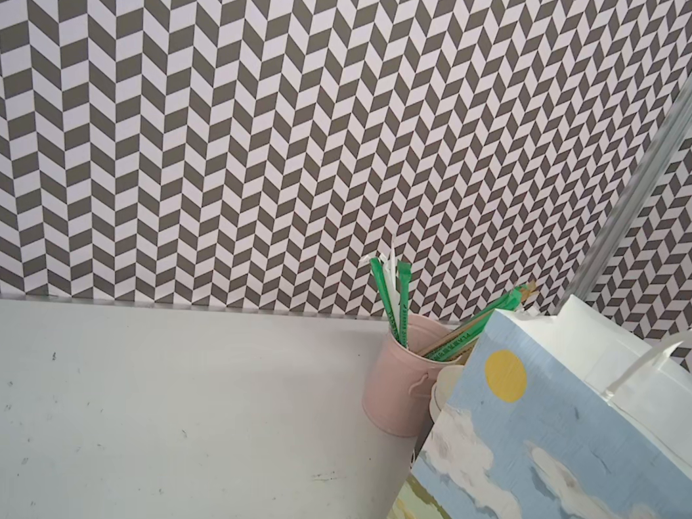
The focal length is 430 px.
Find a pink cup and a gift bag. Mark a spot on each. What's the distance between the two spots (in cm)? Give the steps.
Pink cup: pixel (404, 373), depth ≈ 52.6 cm
Gift bag: pixel (544, 485), depth ≈ 26.0 cm
Offset in the image plane ≈ 6.2 cm
Depth offset = 52.6 − 26.0 = 26.6 cm
Straight-line distance = √(offset in the image plane² + depth offset²) = √(6.2² + 26.6²) = 27.3 cm
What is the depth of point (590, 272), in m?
0.939
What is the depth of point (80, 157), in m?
0.516
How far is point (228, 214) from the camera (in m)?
0.611
